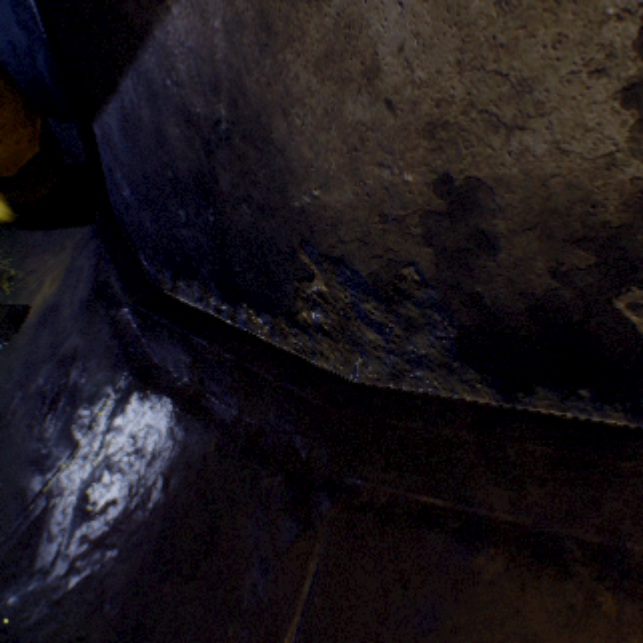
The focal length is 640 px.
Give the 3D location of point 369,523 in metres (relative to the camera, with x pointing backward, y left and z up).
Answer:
(-1.56, -0.12, -0.48)

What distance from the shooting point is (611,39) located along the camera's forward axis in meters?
0.93

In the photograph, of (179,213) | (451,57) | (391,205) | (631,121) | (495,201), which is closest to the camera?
(631,121)

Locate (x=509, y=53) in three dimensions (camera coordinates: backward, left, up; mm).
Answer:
(-1007, -309, 439)

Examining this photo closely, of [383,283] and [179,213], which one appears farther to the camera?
[179,213]

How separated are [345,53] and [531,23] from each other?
33 centimetres

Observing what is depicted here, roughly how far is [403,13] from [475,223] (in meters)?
0.40

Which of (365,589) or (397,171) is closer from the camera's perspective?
(397,171)

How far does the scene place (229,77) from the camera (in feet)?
4.41

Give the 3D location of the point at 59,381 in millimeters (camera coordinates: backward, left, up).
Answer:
(-2618, 1035, -228)

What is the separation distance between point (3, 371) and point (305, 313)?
197 centimetres

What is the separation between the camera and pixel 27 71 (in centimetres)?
539

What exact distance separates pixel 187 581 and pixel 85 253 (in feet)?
6.95

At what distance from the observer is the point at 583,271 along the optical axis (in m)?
1.17

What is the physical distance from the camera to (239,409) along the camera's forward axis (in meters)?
1.98

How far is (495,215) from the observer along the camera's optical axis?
118cm

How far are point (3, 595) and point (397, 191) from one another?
1677mm

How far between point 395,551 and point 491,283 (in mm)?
672

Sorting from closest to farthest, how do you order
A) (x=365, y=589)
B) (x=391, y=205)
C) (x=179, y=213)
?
(x=391, y=205) < (x=365, y=589) < (x=179, y=213)

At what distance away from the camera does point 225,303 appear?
1928mm

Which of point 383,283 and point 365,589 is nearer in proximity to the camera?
point 383,283

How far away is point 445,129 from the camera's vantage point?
1130 mm

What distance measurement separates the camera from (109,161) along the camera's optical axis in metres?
2.01
